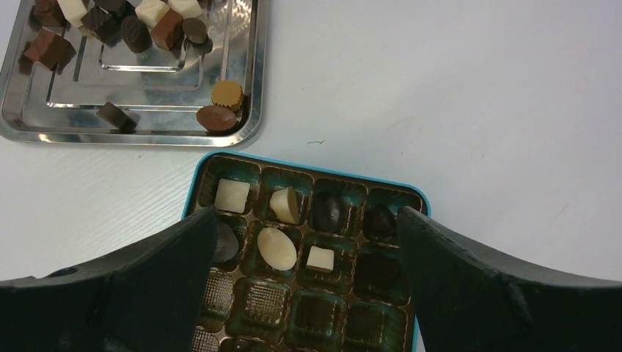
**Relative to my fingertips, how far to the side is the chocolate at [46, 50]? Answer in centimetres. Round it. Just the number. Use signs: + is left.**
26

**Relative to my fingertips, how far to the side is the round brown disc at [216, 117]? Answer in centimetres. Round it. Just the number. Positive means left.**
9

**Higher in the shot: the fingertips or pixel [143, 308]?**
the fingertips

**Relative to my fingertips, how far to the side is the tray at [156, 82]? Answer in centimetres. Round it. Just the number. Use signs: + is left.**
15

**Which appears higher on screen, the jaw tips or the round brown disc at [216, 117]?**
the round brown disc at [216, 117]

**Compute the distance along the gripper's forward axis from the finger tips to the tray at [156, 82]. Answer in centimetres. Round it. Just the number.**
20

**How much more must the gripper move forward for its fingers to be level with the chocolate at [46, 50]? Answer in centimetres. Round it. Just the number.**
21

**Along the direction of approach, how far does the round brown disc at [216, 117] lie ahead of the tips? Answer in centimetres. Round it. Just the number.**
15

